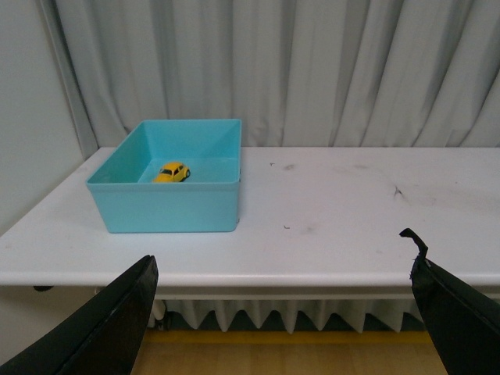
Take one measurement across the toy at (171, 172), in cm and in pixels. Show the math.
True size ≈ 6.5 cm
Opposite edges: (159, 172), (190, 172)
Size in pixels = 190 - 159 = 31 px
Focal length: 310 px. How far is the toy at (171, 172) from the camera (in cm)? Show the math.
Distance = focal length · true size / size in pixels = 310 · 6.5 / 31 = 65.0 cm
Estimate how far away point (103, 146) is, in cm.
77.8
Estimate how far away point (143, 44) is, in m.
0.647
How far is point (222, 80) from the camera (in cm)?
69.5
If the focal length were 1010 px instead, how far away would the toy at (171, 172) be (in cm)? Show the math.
Distance = focal length · true size / size in pixels = 1010 · 6.5 / 31 = 211.8 cm
